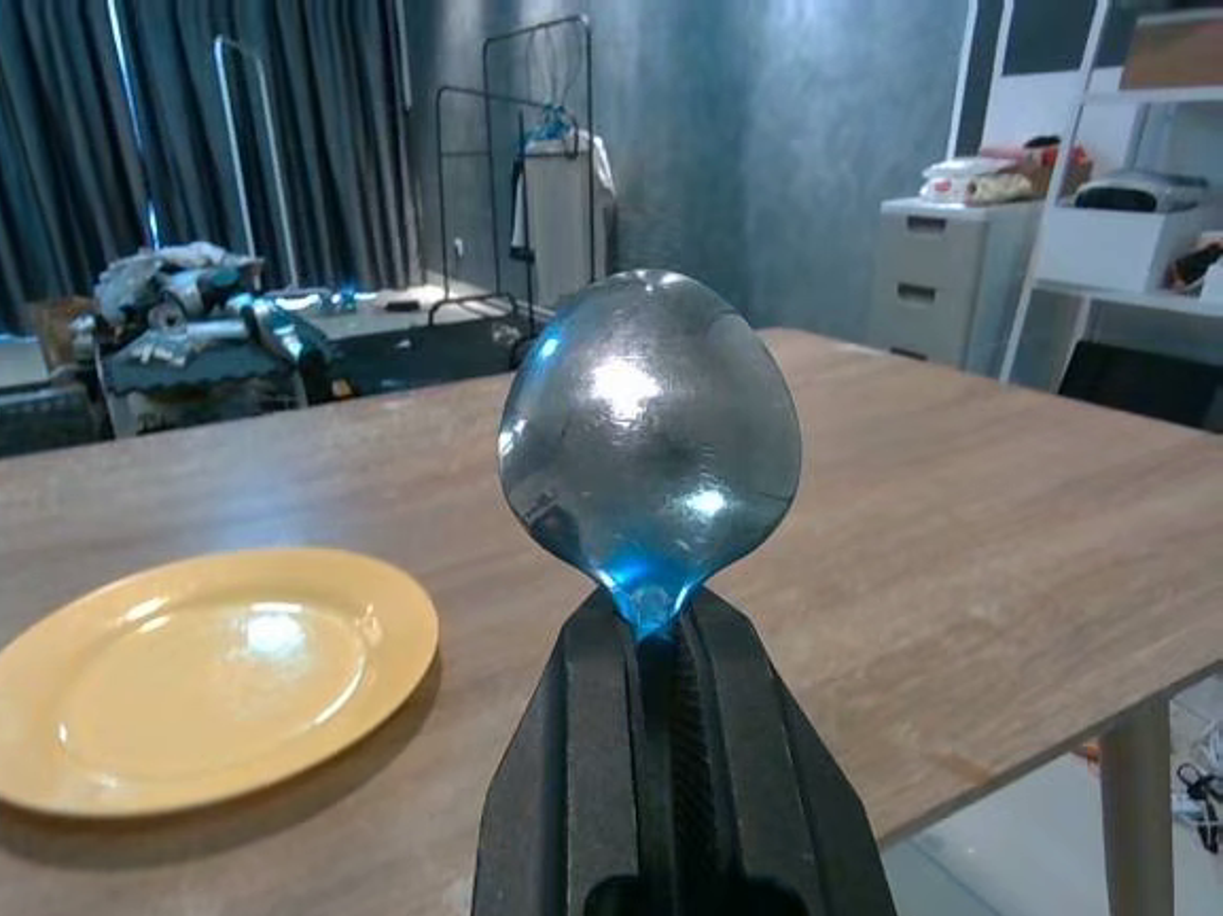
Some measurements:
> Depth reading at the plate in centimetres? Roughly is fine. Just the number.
41
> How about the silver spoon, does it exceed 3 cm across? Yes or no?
Yes
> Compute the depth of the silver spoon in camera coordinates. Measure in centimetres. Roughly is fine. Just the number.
11
